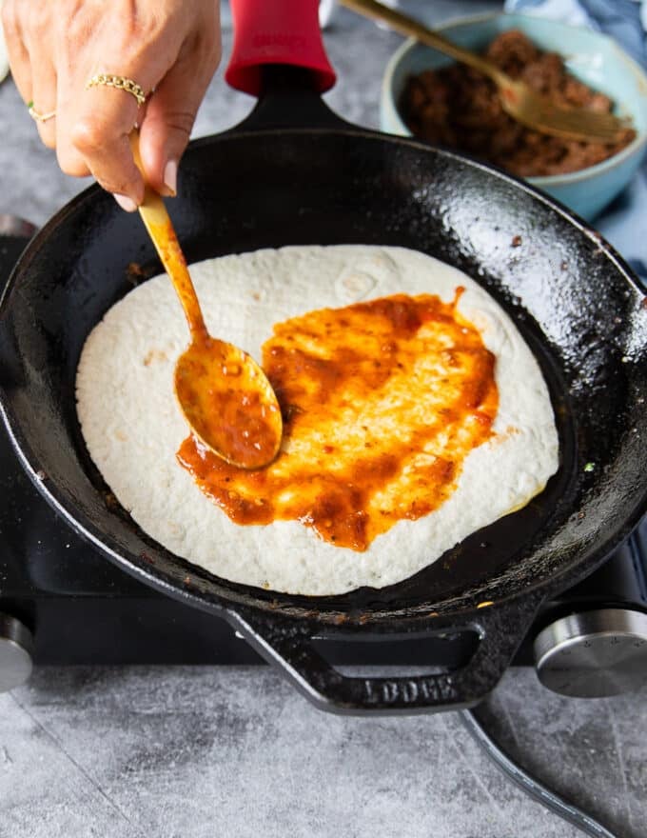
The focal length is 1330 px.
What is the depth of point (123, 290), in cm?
60.4
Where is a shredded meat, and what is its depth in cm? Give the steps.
Location: (485, 119)
Edges: (403, 92), (634, 134)
Span in pixels = sqrt((634 - 403)^2 + (134 - 92)^2) = 235 px
Actual span: about 12.8 cm
Depth = focal length * actual span / span in pixels = 1330 * 12.8 / 235 = 72.4 cm
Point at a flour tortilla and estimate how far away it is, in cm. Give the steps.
Location: (247, 321)
Edges: (80, 397), (556, 439)
Span in pixels = sqrt((556 - 80)^2 + (439 - 397)^2) = 478 px
Actual span: about 20.2 cm
Depth = focal length * actual span / span in pixels = 1330 * 20.2 / 478 = 56.2 cm
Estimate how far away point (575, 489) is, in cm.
55.7
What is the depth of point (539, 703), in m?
0.563
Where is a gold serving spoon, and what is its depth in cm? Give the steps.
Location: (213, 363)
Edges: (130, 134), (256, 466)
Span in pixels = sqrt((256 - 130)^2 + (466 - 134)^2) = 355 px
Actual span: about 14.9 cm
Depth = focal length * actual span / span in pixels = 1330 * 14.9 / 355 = 55.8 cm
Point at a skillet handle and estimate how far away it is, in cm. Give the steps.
Location: (394, 688)
Edges: (268, 660), (511, 660)
Span in pixels = 511 - 268 = 243 px
Actual span: about 8.3 cm
Depth = focal length * actual span / span in pixels = 1330 * 8.3 / 243 = 45.4 cm
